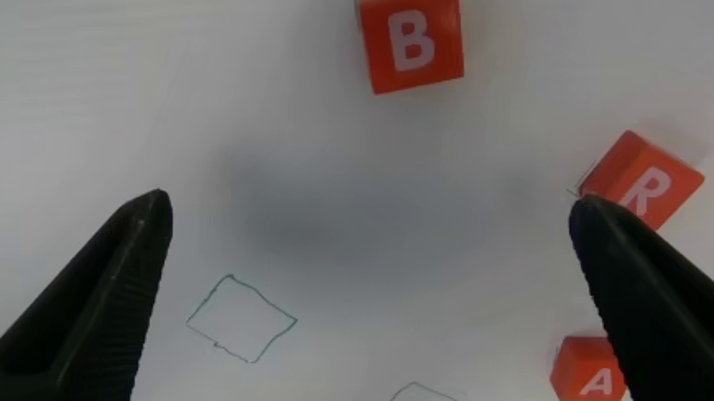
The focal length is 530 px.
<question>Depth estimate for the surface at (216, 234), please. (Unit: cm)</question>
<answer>roughly 21.3 cm</answer>
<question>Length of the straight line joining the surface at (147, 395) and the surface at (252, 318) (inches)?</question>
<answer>roughly 2.9 in</answer>
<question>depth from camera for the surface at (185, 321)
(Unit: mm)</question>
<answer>roughly 233 mm</answer>
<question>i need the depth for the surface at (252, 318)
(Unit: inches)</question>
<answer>roughly 9.2 in</answer>
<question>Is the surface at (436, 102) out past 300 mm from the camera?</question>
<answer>no</answer>
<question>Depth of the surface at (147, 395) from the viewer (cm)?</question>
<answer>roughly 25.3 cm</answer>
